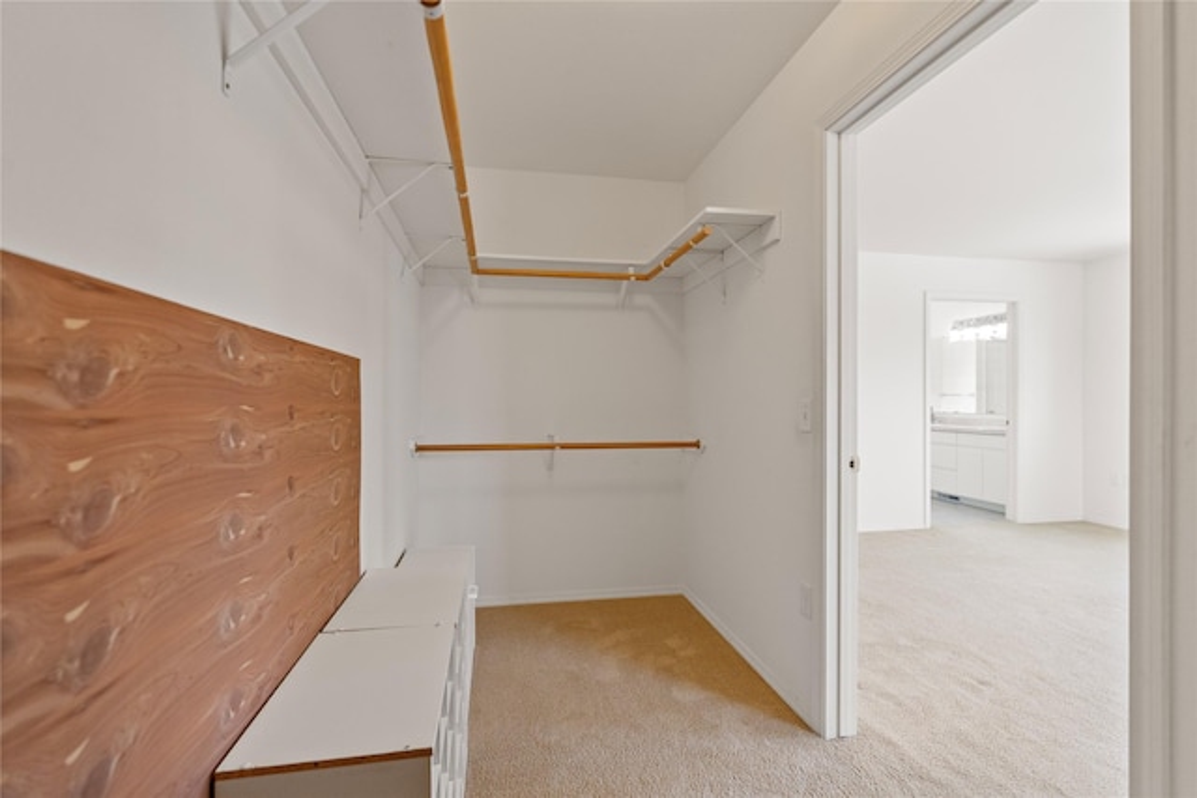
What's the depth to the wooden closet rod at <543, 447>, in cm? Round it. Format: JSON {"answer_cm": 328}
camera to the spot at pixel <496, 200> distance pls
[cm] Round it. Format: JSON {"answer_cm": 348}
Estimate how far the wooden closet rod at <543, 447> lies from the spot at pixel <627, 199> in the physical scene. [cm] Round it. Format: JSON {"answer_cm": 157}
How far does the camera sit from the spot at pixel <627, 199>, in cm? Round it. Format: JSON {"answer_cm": 363}
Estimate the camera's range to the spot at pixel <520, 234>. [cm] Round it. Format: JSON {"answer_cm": 350}
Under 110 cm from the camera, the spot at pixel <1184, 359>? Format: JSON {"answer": false}
